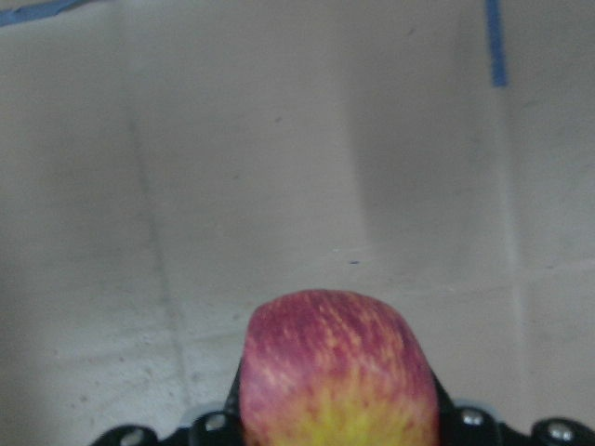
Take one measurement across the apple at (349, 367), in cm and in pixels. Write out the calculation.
True span ≈ 5.8 cm
Edge pixels: (241, 367), (429, 367)
Apparent span = 429 - 241 = 188 px
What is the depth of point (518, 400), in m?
0.314
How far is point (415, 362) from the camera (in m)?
0.127
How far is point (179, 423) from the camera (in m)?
0.309
